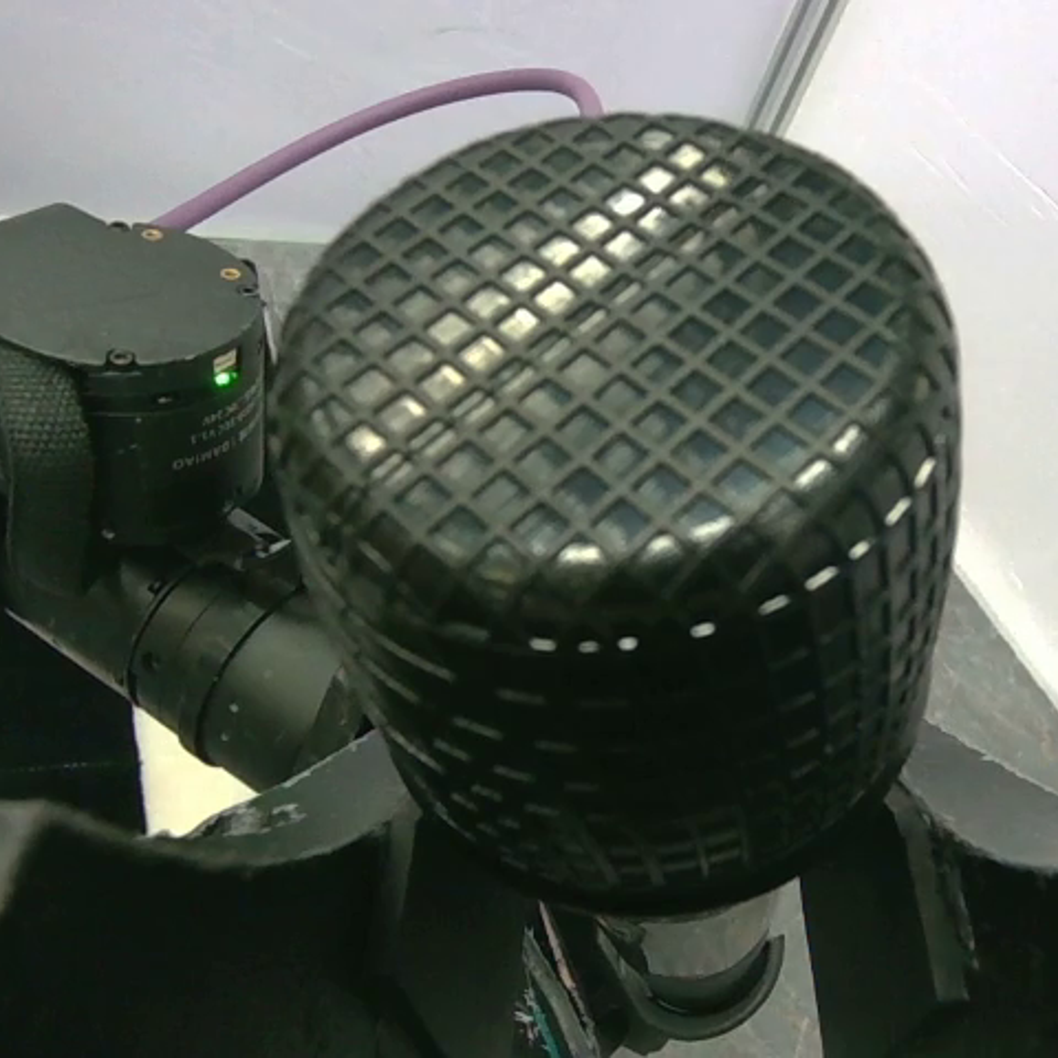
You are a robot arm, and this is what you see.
### Would a 8 cm slot accommodate the black mic at column 618, row 391 widthwise? Yes or no?
yes

### The black mic at column 618, row 391: how long (centimeters)?
approximately 6.4 cm

### If I'm looking through this camera, how far away is the black mic at column 618, row 391 (centimeters)?
approximately 6.1 cm

